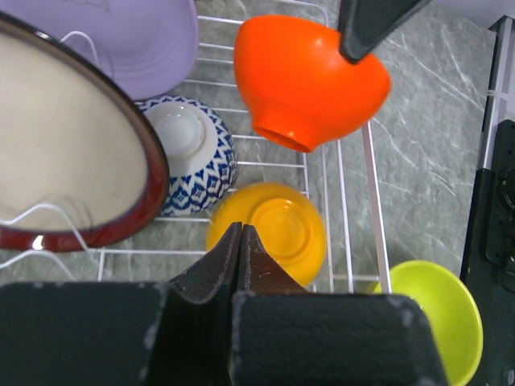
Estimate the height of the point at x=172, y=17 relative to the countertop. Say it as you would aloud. twelve centimetres
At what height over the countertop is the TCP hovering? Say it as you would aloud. seventeen centimetres
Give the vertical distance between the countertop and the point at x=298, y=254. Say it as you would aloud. eight centimetres
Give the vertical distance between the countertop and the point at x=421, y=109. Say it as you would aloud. zero centimetres
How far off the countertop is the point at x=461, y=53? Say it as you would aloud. zero centimetres
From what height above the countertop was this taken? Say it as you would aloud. thirty-two centimetres
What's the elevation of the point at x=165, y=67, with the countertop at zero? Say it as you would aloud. seven centimetres
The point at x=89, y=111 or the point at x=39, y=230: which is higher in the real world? the point at x=89, y=111
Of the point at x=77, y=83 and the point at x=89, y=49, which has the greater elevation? the point at x=77, y=83
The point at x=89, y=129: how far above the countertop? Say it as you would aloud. thirteen centimetres
